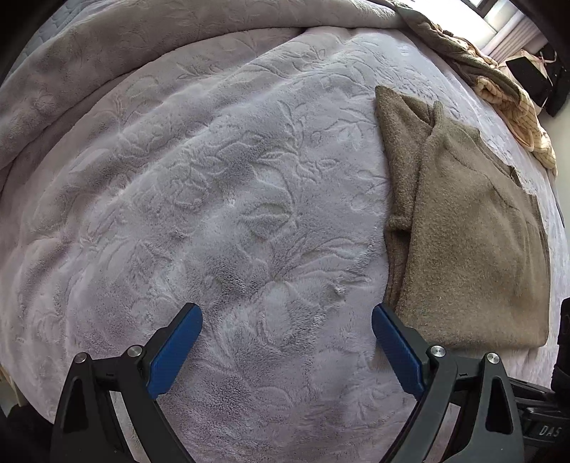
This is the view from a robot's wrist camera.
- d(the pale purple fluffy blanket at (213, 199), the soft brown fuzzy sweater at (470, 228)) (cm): 24.3
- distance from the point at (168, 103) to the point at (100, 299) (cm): 18.6
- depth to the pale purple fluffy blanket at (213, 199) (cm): 15.3
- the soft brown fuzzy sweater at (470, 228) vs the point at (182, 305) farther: soft brown fuzzy sweater at (470, 228)
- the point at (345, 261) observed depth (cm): 15.4
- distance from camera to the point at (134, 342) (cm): 11.8
